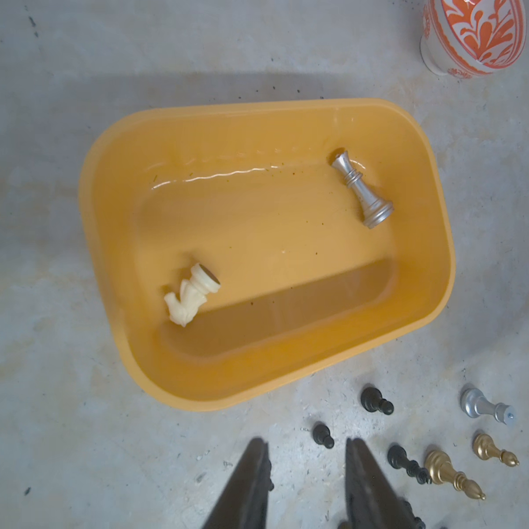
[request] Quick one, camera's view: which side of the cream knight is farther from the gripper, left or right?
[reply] left
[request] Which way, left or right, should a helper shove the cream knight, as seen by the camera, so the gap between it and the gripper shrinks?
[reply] right
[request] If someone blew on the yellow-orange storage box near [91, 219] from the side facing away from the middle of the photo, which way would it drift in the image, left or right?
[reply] right
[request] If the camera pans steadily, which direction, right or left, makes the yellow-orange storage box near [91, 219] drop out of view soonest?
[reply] right
